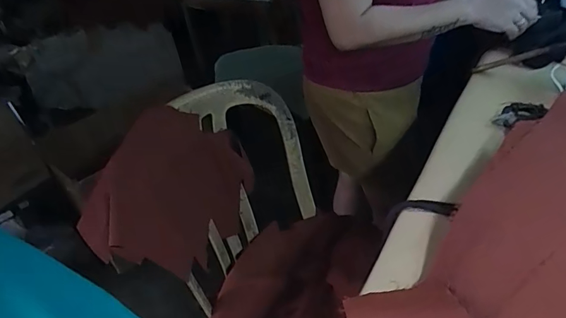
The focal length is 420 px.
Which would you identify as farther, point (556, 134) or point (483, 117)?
point (483, 117)

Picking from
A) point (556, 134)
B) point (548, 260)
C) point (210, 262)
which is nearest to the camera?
point (548, 260)

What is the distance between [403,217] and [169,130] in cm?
41.3

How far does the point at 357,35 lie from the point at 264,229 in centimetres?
46.6

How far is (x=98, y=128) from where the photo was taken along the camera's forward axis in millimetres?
1539

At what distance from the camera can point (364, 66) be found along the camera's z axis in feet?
2.734

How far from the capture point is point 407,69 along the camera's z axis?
2.850 feet

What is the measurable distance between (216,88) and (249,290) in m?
0.397

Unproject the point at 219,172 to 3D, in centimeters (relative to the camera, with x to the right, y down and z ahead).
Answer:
(-12.2, 2.6, 81.1)

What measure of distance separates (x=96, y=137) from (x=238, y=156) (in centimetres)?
89.0

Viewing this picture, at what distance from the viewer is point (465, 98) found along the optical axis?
2.371 ft

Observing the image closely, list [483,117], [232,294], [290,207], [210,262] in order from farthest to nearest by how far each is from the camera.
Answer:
[290,207] → [210,262] → [232,294] → [483,117]

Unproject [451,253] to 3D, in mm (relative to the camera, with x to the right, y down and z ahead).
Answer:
(167, 94, 419)

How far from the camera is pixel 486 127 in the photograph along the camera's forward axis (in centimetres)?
65.5

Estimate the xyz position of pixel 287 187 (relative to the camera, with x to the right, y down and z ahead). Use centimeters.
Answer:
(0.9, 6.4, 95.7)

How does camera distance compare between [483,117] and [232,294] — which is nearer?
[483,117]

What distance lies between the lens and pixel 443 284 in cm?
40.0

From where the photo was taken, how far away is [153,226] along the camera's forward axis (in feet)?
2.609

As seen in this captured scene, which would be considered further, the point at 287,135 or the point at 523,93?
the point at 287,135

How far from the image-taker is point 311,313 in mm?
764

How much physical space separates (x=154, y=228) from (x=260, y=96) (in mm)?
334

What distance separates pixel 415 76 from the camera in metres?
0.900

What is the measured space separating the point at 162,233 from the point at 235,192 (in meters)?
0.170
